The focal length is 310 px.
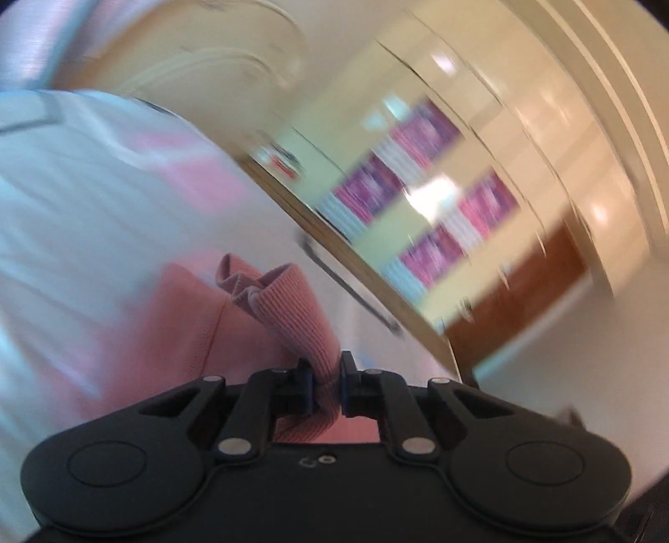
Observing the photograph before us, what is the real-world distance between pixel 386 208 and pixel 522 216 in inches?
47.55

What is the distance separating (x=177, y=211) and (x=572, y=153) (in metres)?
2.955

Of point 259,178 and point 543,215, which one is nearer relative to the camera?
point 259,178

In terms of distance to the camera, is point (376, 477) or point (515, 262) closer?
point (376, 477)

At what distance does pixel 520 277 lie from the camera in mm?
2894

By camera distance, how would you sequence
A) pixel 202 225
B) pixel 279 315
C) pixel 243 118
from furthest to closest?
pixel 243 118
pixel 202 225
pixel 279 315

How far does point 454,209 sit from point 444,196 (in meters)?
0.144

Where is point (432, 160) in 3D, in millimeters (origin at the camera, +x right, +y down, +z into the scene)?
(813, -970, 2186)

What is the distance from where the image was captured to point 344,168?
230.6 centimetres

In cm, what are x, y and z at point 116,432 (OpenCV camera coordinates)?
(-5.2, 3.6, 5.7)

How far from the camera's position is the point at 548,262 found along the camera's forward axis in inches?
108.89

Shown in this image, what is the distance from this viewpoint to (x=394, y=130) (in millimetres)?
2130

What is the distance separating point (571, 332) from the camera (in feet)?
8.522

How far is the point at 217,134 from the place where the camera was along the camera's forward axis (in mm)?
1233

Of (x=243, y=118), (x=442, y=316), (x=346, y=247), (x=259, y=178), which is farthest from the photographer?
(x=442, y=316)

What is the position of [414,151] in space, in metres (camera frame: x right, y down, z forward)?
(0.667, -1.033, 2.178)

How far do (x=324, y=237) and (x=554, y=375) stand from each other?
2722mm

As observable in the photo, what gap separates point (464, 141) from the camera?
207.9cm

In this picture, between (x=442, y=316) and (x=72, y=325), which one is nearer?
(x=72, y=325)

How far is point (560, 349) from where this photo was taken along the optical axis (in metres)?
2.615

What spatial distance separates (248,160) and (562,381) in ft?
11.099

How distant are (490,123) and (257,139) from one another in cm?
177.1

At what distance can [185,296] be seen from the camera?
250mm
